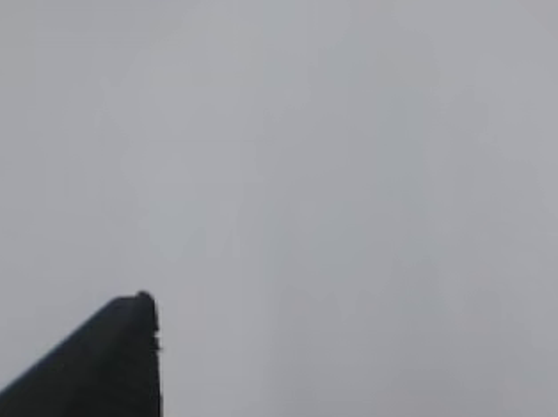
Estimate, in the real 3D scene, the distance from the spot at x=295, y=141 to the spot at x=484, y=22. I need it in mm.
116
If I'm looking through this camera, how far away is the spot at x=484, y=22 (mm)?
426
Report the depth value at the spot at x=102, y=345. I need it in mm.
105
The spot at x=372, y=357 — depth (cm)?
34.6
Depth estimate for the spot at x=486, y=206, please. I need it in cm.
37.3
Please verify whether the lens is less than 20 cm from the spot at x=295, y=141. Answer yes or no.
No
